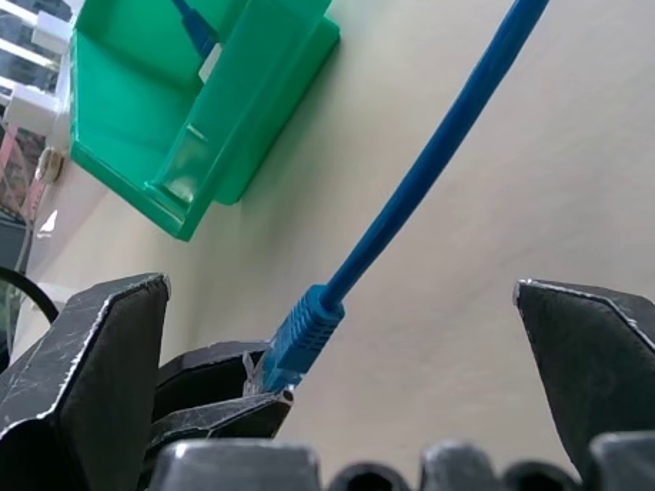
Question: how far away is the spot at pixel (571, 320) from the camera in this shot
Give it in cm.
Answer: 8.7 centimeters

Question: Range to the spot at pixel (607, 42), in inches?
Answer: 5.7 inches

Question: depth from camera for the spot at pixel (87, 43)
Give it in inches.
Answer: 13.6 inches

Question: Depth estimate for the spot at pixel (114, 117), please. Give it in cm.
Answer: 29.4 centimeters

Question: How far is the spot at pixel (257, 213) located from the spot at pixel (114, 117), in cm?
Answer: 9.4 centimeters

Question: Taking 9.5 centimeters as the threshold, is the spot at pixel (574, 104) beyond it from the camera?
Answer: Yes

